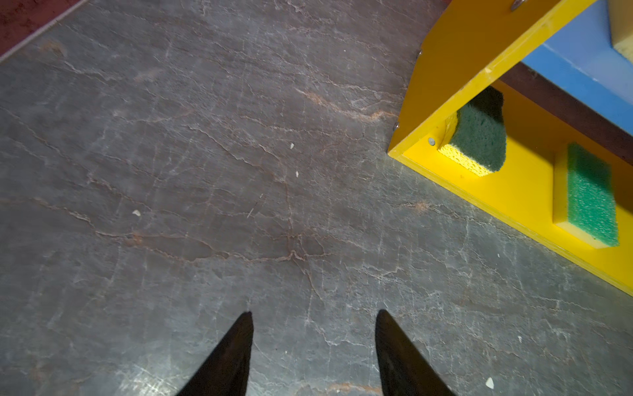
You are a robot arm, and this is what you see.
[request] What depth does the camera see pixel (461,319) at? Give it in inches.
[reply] I'd say 8.9in.
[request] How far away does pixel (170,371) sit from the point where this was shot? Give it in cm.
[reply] The depth is 15.9cm.
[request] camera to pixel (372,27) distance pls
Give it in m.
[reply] Estimated at 0.312m.
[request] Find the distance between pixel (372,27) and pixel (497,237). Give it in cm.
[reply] approx 30.4cm
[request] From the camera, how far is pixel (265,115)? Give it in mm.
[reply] Approximately 234mm.
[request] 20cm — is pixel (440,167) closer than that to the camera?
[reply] no
